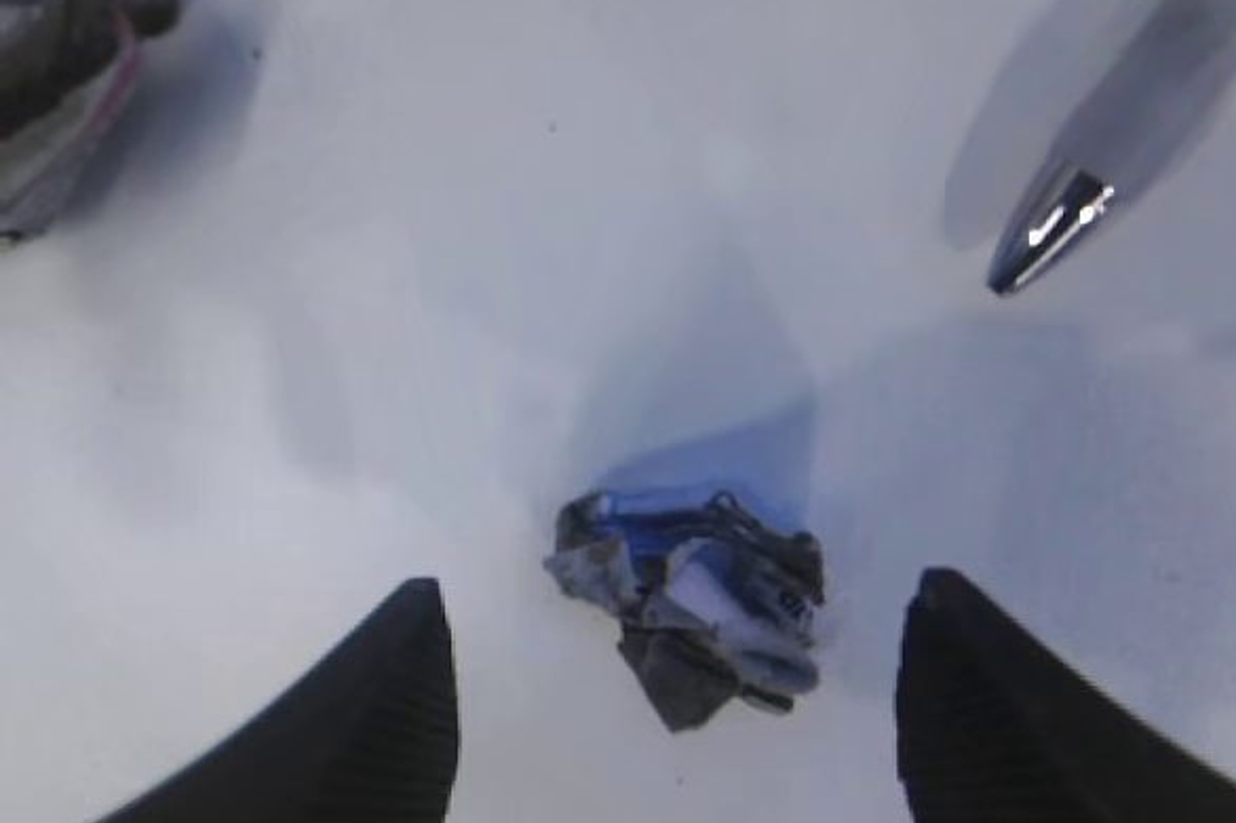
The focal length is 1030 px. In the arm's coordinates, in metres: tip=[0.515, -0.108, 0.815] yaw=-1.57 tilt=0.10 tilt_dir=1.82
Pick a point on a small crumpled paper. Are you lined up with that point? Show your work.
Small crumpled paper: at (701, 604)
Spot straight below the gripper: (669, 591)
Offset right in the image ≈ 0.004 m
Offset up in the image ≈ 0.000 m
Image right, in the arm's axes = (cos(yaw), sin(yaw)) = (cos(-1.57), sin(-1.57)) = (0.001, -1.000)
Image up, in the arm's axes = (-sin(yaw), cos(yaw)) = (1.000, 0.001)
Move = offset right * image right + offset up * image up = 0.004 * (0.001, -1.000) + 0.000 * (1.000, 0.001) = (0.000, -0.004) m
New position = tip + move = (0.515, -0.108) + (0.000, -0.004) = (0.515, -0.112) m
Length of the move = sqrt(0.000^2 + (-0.004)^2) = 0.004 m
Lined up (within 0.02 m)? 0.004 < 0.02, so yes
